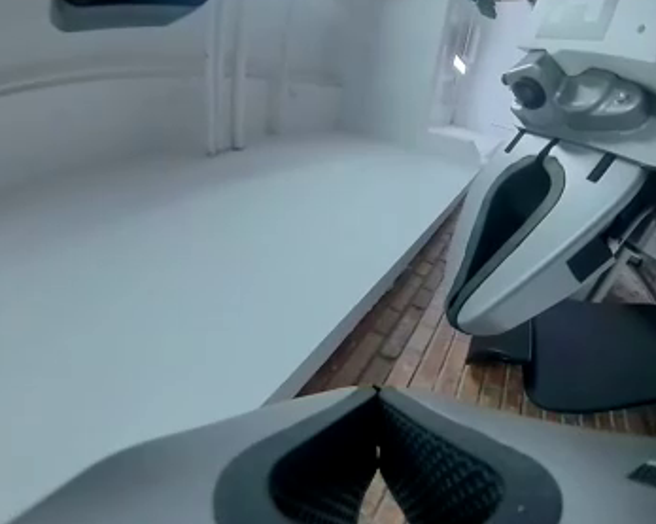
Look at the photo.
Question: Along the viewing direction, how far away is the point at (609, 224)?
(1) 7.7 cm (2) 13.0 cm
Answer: (1)

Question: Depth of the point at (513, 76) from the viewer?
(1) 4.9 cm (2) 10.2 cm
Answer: (2)

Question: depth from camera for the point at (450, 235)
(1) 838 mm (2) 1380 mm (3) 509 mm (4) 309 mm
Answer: (2)

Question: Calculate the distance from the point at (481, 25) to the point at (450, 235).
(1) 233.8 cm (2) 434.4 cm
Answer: (2)

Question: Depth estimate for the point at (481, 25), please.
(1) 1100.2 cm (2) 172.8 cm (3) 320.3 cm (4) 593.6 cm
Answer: (3)

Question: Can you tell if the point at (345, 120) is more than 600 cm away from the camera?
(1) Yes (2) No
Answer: (2)

